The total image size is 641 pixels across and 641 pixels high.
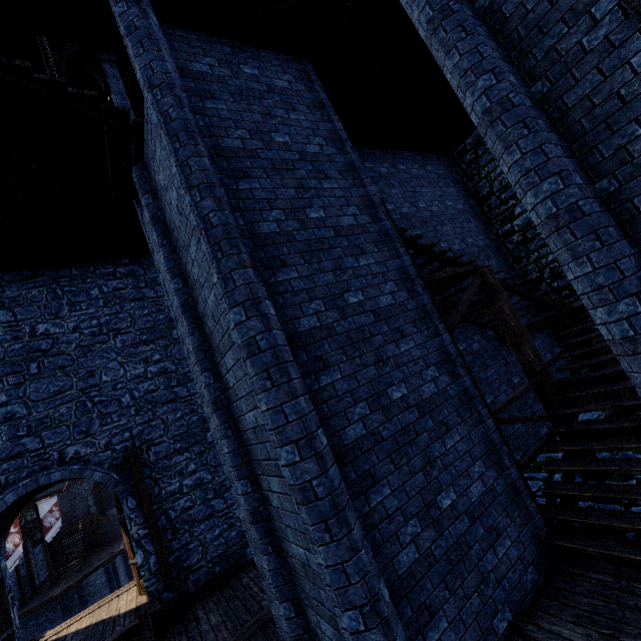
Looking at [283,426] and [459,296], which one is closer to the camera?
[283,426]

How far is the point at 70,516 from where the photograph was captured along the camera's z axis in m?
31.0

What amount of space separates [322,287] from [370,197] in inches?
92.5

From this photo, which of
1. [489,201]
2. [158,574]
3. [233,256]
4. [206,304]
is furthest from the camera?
[489,201]

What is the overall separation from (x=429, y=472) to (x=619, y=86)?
196 inches

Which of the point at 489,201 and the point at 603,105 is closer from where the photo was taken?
the point at 603,105

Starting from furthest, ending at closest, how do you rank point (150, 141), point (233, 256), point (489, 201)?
point (489, 201)
point (150, 141)
point (233, 256)

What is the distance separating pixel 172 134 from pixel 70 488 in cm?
4089

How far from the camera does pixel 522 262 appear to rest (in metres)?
11.3

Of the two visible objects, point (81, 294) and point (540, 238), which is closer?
point (81, 294)

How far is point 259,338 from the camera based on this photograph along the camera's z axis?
330 centimetres

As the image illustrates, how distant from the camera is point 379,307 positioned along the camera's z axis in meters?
4.96

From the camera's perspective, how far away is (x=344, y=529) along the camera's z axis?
297cm

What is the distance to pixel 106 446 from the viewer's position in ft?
28.1

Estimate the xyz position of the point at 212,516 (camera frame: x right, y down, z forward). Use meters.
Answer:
(-3.04, 5.54, 9.06)

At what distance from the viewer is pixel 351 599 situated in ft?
9.34

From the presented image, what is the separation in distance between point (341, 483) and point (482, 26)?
5.87 meters

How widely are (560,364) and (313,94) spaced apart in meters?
10.8

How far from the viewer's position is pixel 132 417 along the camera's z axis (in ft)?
29.7

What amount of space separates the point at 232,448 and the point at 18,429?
735cm

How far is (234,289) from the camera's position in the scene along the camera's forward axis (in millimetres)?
3422

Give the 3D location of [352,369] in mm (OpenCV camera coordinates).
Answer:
(425, 654, 4316)

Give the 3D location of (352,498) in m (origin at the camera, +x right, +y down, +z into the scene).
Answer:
(0.36, 2.03, 3.67)
